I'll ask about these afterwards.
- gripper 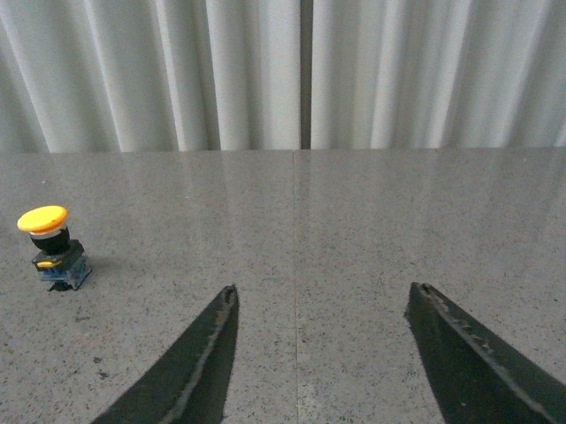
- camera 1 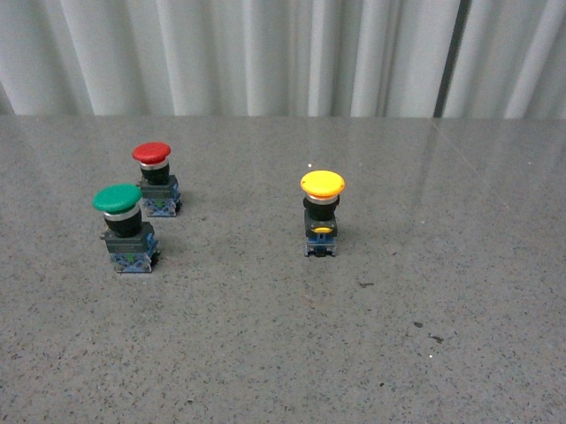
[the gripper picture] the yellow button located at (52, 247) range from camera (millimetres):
311
